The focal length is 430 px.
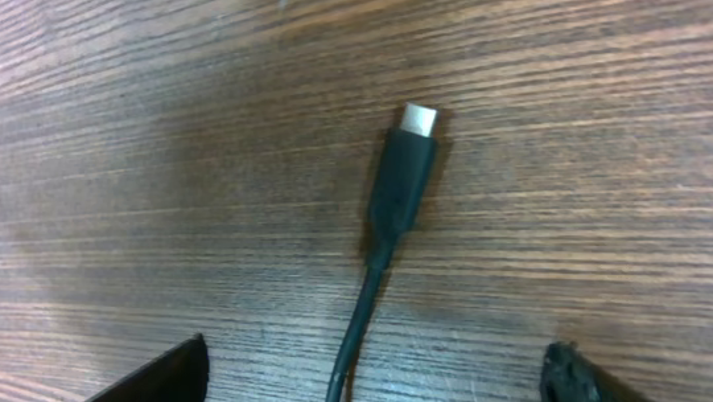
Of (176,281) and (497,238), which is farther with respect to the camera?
(176,281)

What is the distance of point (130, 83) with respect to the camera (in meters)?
0.145

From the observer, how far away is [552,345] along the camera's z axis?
8.8cm

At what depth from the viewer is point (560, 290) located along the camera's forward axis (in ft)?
0.302

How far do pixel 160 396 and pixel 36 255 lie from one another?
14.0 cm

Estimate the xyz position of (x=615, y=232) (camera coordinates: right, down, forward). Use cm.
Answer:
(5.4, 0.7, 8.6)

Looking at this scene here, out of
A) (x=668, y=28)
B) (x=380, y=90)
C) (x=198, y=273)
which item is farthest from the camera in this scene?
(x=198, y=273)

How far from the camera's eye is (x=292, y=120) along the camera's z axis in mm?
118

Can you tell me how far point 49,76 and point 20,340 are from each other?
0.113 meters

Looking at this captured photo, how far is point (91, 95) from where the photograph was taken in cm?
15.5

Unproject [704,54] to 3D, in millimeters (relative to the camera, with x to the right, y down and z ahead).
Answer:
(66, -28, 78)

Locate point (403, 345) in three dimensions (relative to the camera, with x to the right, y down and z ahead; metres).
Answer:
(0.012, 0.037, 0.110)

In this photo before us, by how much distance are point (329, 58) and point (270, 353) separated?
87 millimetres

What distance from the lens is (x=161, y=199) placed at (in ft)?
0.470

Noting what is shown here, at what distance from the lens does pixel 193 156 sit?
0.135 m

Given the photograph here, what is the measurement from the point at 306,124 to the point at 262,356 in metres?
0.071

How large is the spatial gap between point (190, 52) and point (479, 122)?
0.091 metres

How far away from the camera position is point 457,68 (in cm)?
9.8

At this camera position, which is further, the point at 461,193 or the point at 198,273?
the point at 198,273

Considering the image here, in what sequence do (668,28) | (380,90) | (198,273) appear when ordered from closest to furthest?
(668,28), (380,90), (198,273)

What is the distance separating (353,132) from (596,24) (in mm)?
59

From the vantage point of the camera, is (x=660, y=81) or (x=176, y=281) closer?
(x=660, y=81)

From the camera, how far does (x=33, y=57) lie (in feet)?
0.549
